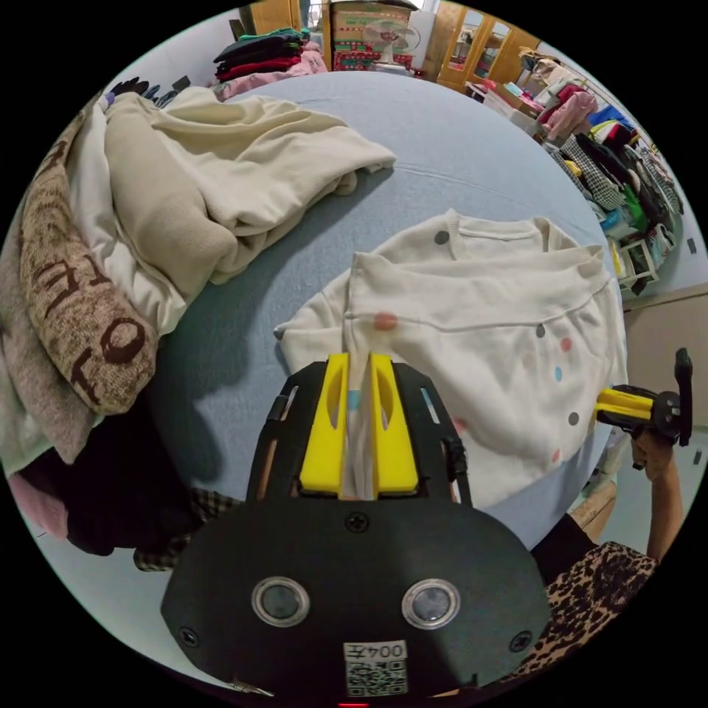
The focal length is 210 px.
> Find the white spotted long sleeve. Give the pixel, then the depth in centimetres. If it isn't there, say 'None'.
(479, 339), 19 centimeters
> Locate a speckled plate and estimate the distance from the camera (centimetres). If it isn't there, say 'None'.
None
